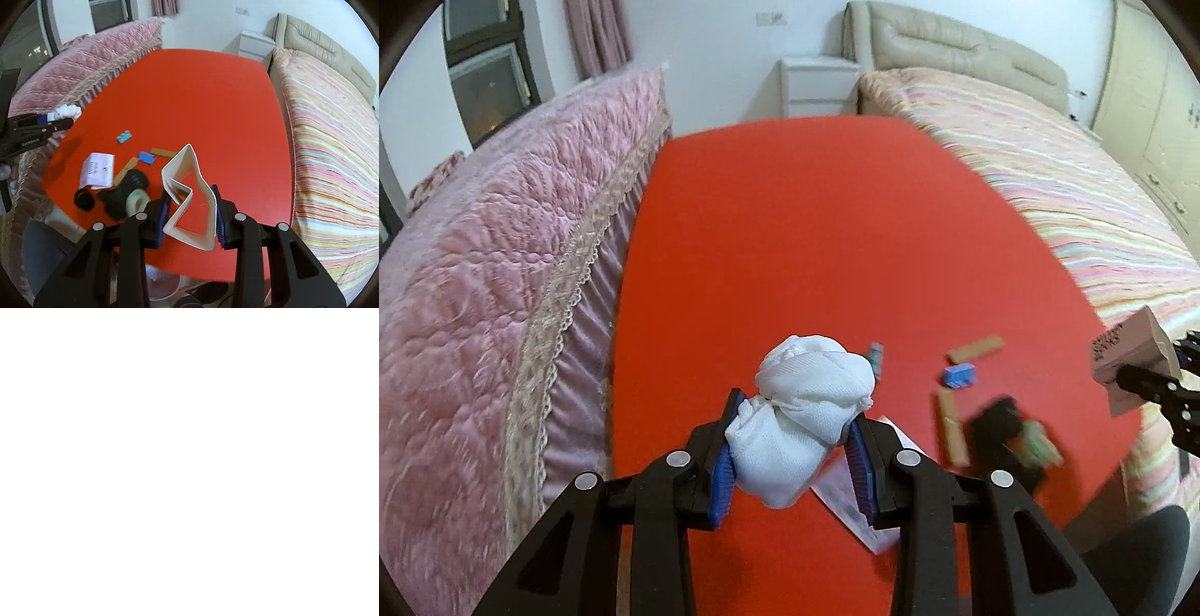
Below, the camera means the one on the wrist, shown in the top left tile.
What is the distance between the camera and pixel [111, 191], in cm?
~18.0 cm

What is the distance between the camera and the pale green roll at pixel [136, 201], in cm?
~17.0 cm

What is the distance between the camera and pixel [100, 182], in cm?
~20.6 cm

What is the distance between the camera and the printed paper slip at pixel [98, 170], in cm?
~21.4 cm

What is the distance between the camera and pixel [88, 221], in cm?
~18.0 cm

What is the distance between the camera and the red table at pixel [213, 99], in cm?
~32.8 cm

